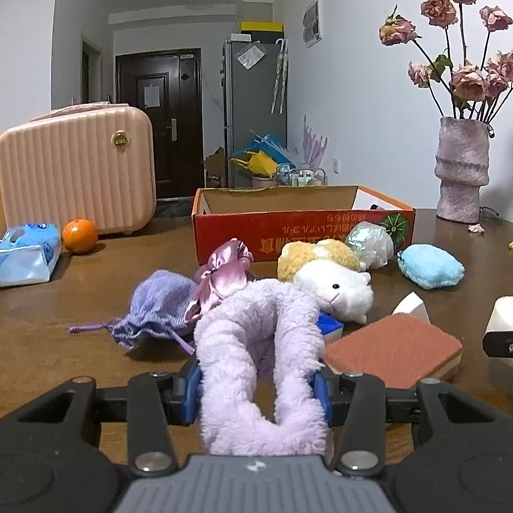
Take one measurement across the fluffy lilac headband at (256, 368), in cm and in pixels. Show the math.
Physical size ≈ 4.3 cm
Edge pixels: (201, 371), (321, 366)
Size in the image = √((321 - 201)² + (371 - 366)²) = 120 px
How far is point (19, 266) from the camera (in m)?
0.406
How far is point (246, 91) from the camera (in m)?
2.836
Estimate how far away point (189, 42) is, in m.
3.952
